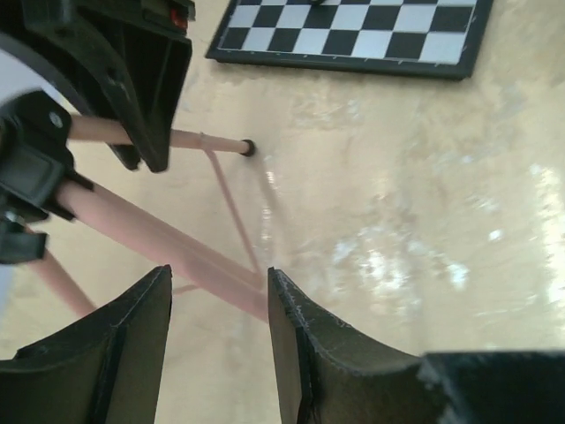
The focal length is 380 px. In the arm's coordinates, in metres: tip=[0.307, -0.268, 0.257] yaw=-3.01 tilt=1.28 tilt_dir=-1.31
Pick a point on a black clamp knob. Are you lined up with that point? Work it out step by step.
Black clamp knob: at (1, 199)
Where the gripper would land if it went straight down: (327, 336)
Error right in the picture ≈ -0.077 m
Error up in the picture ≈ 0.030 m
Picture right, in the arm's axes = (cos(yaw), sin(yaw)) = (cos(-3.01), sin(-3.01)) = (-0.991, -0.131)
Picture up, in the arm's axes = (-sin(yaw), cos(yaw)) = (0.131, -0.991)
Move = error right · picture right + error up · picture up = -0.077 · (-0.991, -0.131) + 0.030 · (0.131, -0.991) = (0.080, -0.020) m
Target = tip + move = (0.307, -0.268) + (0.080, -0.020) = (0.387, -0.288) m
Length of the move = √(0.080² + (-0.020)²) = 0.082 m
Lined up (within 0.02 m)? 0.082 ≥ 0.02, so no
